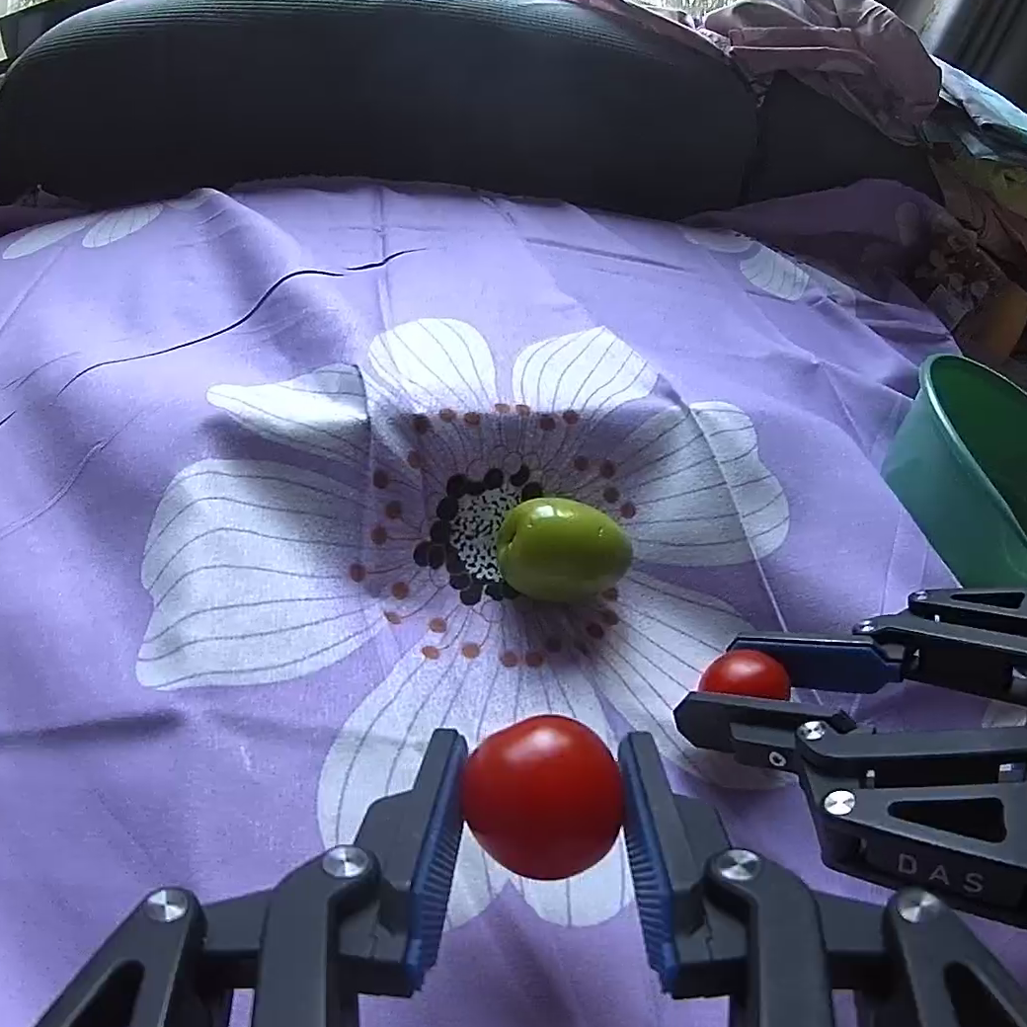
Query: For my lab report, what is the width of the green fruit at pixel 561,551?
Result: 0.043 metres
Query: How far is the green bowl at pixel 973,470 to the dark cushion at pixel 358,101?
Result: 0.504 metres
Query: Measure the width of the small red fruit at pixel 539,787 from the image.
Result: 0.029 metres
